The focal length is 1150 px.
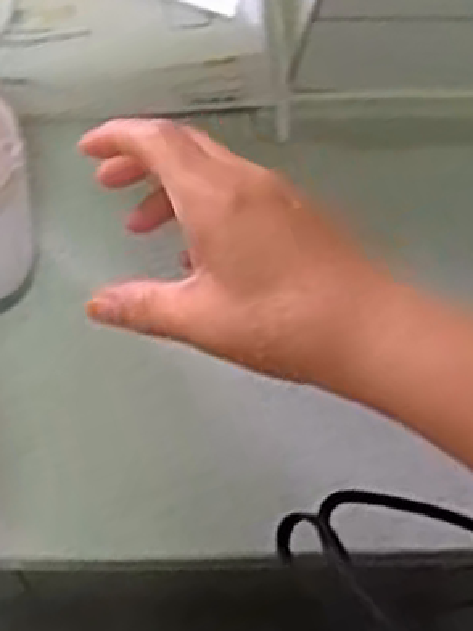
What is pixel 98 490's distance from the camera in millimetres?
614

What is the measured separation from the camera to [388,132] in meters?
0.682

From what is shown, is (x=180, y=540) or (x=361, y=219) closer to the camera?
(x=180, y=540)

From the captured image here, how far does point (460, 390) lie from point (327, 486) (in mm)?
261

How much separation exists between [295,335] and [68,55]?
10.05 inches

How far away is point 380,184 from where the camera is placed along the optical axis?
688 millimetres

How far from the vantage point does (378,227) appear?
69.0 cm

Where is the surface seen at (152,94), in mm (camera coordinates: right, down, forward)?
(-45, -120, 614)

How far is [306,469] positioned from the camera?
648 mm

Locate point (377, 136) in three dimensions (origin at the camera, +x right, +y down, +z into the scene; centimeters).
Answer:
(8.3, -10.6, 68.3)

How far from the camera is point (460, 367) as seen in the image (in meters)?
0.394

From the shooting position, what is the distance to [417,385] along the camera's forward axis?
399 mm

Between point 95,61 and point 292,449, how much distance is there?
23.8 cm

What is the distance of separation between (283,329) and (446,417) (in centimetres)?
6.3

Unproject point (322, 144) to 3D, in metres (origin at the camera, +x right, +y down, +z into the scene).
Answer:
(0.051, -0.101, 0.680)

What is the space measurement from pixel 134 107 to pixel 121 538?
22.8 centimetres

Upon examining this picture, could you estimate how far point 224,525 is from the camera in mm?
625

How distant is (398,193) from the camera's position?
689mm

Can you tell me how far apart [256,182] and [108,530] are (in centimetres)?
24.6
